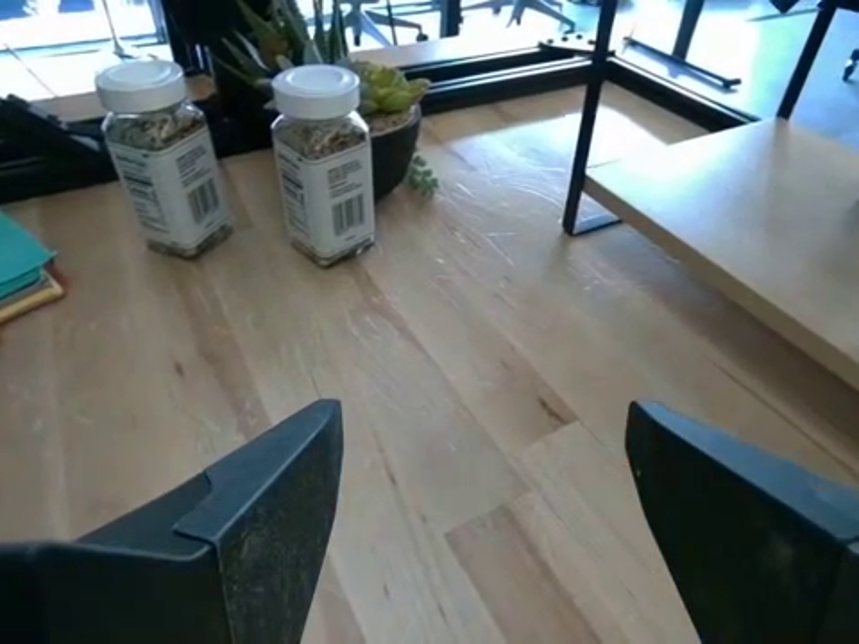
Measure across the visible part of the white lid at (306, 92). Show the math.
Real size ≈ 4.2 cm
Opposite edges: (274, 92), (358, 92)
Size in the image = 358 − 274 = 84 px
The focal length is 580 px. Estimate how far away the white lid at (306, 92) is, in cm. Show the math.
Distance from the camera = focal length × real size / size in the image = 580 × 4.2 / 84 = 29.0 cm
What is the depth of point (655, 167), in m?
0.371
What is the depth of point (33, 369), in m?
0.293
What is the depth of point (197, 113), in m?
0.328
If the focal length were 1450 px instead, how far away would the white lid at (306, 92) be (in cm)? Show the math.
Distance from the camera = focal length × real size / size in the image = 1450 × 4.2 / 84 = 72.5 cm
